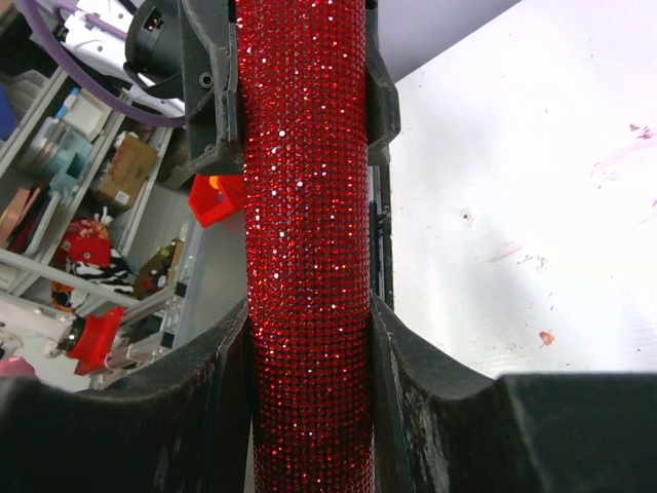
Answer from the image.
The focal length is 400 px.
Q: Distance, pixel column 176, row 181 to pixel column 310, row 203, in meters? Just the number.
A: 2.619
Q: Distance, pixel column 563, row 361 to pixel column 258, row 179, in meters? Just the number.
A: 0.329
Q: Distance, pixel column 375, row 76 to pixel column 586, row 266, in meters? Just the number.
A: 0.325
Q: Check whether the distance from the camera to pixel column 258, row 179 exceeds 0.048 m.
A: yes
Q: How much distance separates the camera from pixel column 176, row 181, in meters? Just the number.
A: 2.506
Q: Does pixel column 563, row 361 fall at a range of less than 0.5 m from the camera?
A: yes
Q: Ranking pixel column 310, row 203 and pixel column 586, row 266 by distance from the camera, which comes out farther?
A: pixel column 586, row 266
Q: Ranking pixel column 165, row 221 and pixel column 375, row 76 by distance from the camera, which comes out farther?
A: pixel column 165, row 221
